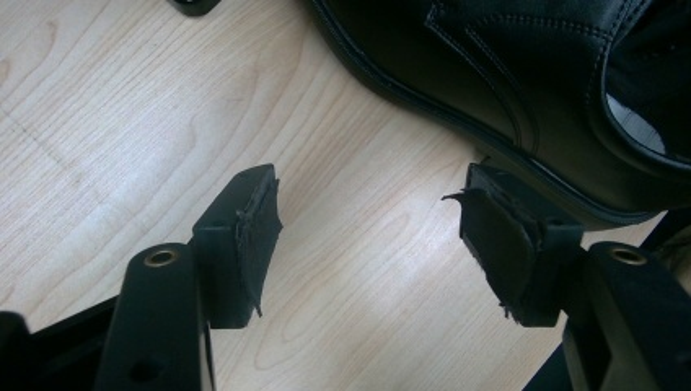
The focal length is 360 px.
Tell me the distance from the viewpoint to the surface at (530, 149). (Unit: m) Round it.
Roughly 0.18 m from the viewpoint.

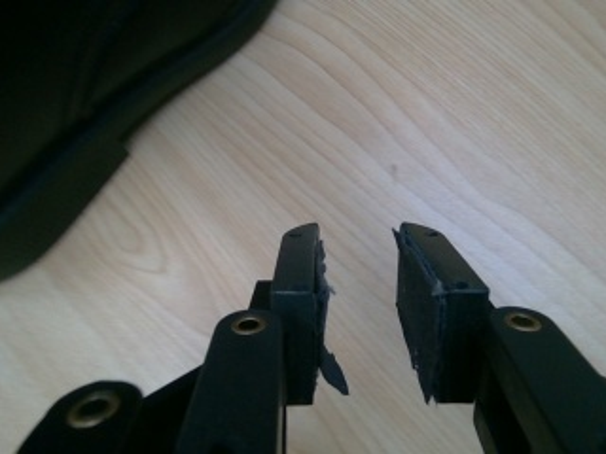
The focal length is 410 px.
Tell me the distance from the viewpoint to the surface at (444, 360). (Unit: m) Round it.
Roughly 0.08 m from the viewpoint.

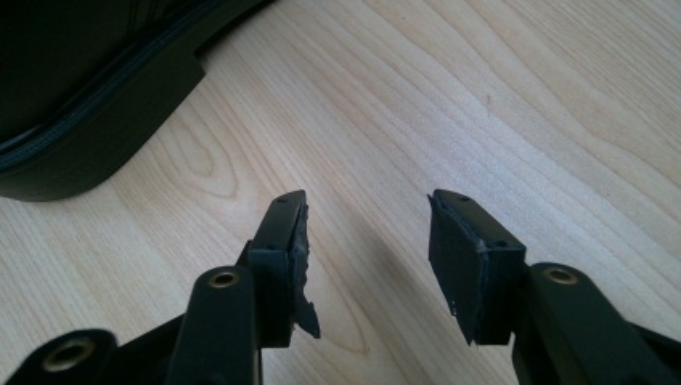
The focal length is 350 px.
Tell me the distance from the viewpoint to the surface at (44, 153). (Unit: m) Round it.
Roughly 0.11 m from the viewpoint.

